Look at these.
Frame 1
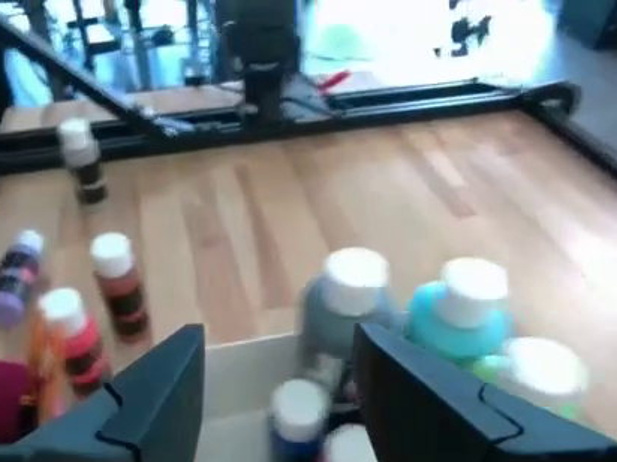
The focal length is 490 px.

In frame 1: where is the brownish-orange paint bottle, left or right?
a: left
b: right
a: left

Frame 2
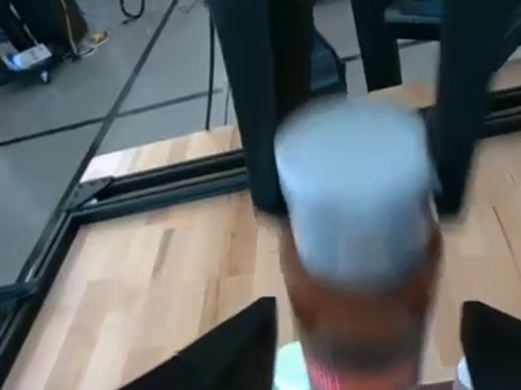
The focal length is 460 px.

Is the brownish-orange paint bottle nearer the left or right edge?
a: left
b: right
b: right

